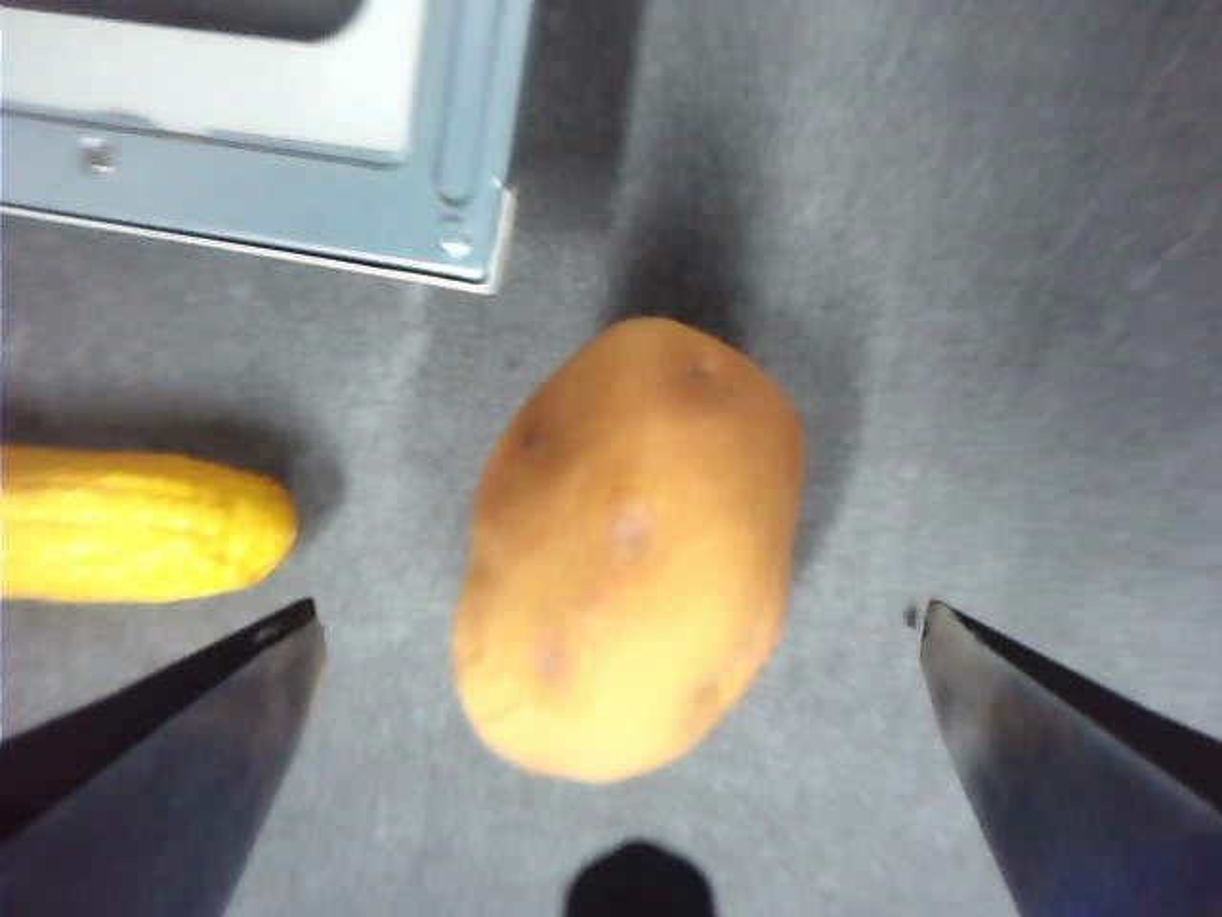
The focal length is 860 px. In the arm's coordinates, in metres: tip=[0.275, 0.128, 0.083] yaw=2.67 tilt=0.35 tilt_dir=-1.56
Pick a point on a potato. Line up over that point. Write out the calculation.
Potato: at (621, 610)
Spot straight below the gripper: (644, 593)
Gap right in the image ≈ -0.004 m
Gap up in the image ≈ -0.003 m
Image right, in the arm's axes = (cos(yaw), sin(yaw)) = (cos(2.67), sin(2.67)) = (-0.891, 0.454)
Image up, in the arm's axes = (-sin(yaw), cos(yaw)) = (-0.454, -0.891)
Move = gap right · image right + gap up · image up = -0.004 · (-0.891, 0.454) + (-0.003) · (-0.454, -0.891) = (0.005, 0.001) m
Goal = tip + move = (0.275, 0.128) + (0.005, 0.001) = (0.280, 0.129) m
Length of the move = √(0.005² + 0.001²) = 0.005 m
Lined up already (within 0.02 m)? 0.005 < 0.02, so yes
